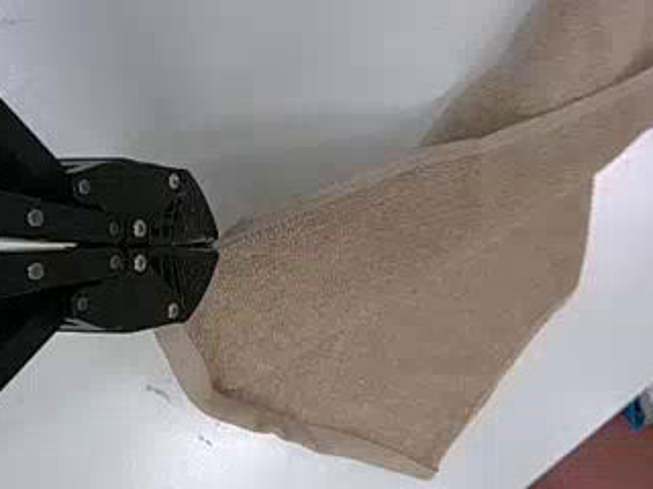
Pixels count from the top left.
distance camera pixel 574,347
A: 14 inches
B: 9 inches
A
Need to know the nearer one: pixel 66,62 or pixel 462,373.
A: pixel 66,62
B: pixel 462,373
A
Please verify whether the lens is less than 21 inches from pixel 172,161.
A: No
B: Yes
B
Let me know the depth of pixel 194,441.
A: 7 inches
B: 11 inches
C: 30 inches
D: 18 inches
B
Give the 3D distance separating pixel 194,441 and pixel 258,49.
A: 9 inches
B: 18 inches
A
